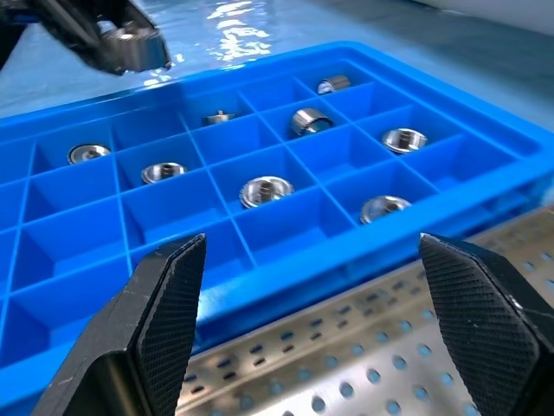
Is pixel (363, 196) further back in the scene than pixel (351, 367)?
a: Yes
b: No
a: Yes
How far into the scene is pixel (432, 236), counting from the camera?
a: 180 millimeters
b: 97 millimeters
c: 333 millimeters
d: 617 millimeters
b: 97 millimeters
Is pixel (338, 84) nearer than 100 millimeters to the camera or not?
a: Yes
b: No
b: No
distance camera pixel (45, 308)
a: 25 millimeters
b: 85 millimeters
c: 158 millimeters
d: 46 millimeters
c: 158 millimeters
